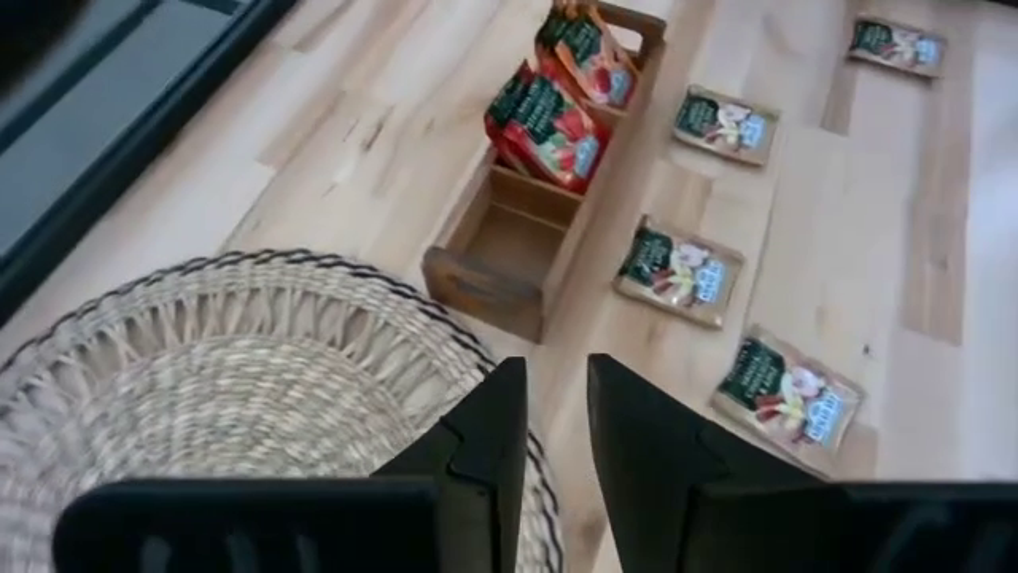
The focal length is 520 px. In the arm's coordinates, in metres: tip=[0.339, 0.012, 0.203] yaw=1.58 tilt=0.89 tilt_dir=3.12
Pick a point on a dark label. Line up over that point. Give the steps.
Dark label: pixel (697, 113)
Where the gripper would land: (518, 514)
Offset right in the picture ≈ 0.142 m
Offset up in the picture ≈ 0.292 m
Picture right, in the arm's axes = (cos(yaw), sin(yaw)) = (cos(1.58), sin(1.58)) = (-0.009, 1.000)
Picture up, in the arm's axes = (-sin(yaw), cos(yaw)) = (-1.000, -0.009)
Move = offset right · picture right + offset up · picture up = 0.142 · (-0.009, 1.000) + 0.292 · (-1.000, -0.009) = (-0.293, 0.139) m
New position = tip + move = (0.339, 0.012) + (-0.293, 0.139) = (0.046, 0.151) m
Length of the move = √((-0.293)² + 0.139²) = 0.324 m
Already lined up (within 0.02 m)? 0.324 ≥ 0.02, so no
